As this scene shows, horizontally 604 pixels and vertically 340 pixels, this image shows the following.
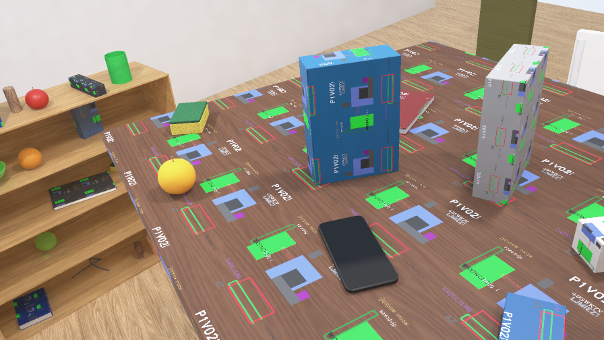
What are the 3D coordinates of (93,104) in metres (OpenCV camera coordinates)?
(-0.804, -0.251, 1.933)

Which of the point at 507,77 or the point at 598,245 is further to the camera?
the point at 507,77

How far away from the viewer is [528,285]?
2.101 feet

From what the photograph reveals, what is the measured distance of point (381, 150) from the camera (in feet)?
2.86

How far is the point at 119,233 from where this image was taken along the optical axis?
2.06m

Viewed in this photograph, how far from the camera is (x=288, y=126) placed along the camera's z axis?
1094mm

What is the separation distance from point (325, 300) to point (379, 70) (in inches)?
14.60

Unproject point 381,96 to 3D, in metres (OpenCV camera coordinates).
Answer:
(0.131, -0.120, 0.820)

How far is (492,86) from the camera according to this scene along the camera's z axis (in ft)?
2.33

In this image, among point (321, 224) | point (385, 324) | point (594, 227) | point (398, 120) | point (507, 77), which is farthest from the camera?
point (398, 120)

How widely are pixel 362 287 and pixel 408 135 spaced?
1.469 feet

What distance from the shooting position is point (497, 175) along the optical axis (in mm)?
772

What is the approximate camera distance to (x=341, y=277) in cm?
66.9

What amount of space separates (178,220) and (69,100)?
117.2 centimetres

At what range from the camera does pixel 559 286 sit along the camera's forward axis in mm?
634

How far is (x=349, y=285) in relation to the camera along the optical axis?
0.65m

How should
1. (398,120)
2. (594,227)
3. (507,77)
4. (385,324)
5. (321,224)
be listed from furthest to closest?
(398,120) → (321,224) → (507,77) → (594,227) → (385,324)

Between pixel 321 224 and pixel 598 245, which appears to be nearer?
pixel 598 245

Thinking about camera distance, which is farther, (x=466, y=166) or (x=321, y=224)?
(x=466, y=166)

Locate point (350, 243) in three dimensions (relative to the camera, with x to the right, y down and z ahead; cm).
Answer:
(7.0, 10.7, 72.5)

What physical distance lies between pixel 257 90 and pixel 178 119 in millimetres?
272

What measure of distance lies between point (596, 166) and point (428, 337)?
0.50 meters

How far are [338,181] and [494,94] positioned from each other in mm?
299
